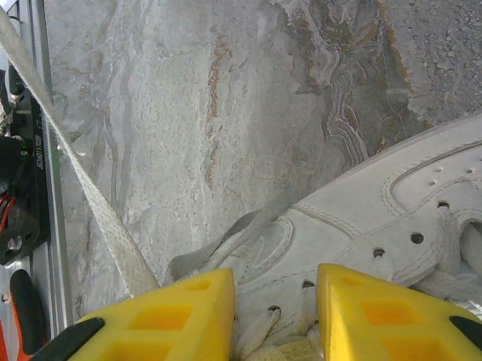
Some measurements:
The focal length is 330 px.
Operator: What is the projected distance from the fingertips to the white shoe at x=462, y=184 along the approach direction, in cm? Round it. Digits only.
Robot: 2
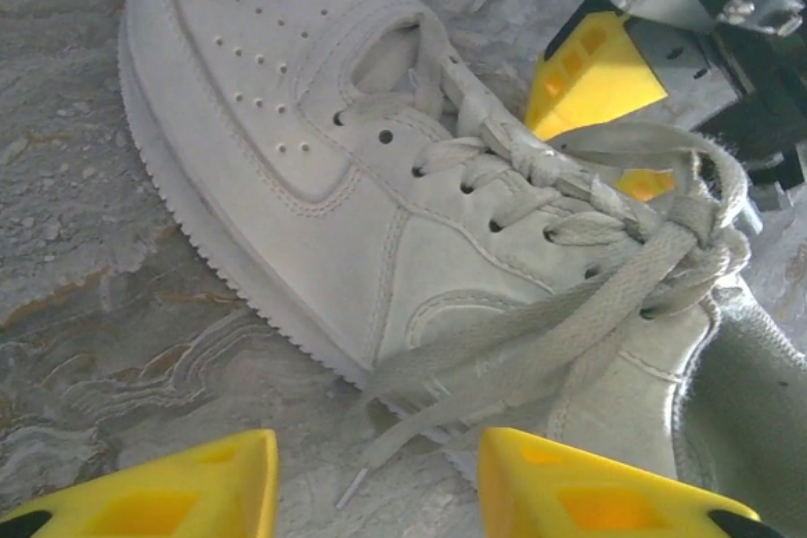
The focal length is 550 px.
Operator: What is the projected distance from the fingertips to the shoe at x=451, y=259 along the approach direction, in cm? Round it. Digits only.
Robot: 6
